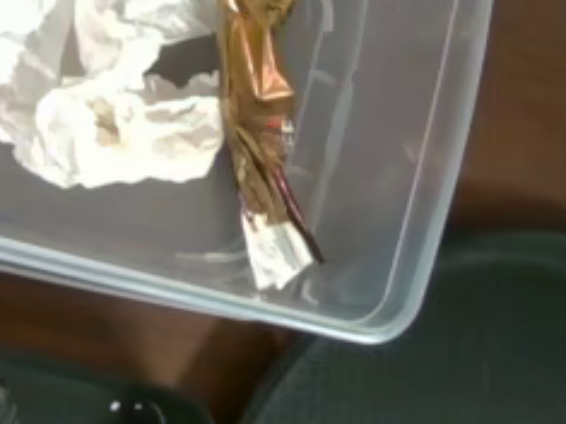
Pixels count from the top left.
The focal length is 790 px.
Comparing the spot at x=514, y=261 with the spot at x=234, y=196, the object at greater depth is the spot at x=514, y=261.
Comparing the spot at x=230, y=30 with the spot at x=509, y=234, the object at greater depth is the spot at x=509, y=234.
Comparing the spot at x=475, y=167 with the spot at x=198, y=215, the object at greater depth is the spot at x=475, y=167.
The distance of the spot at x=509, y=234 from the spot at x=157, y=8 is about 21 cm.
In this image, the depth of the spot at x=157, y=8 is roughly 33 cm.
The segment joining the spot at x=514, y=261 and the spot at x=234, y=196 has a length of 16 cm.
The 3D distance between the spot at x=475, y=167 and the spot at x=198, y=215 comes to 15 cm.
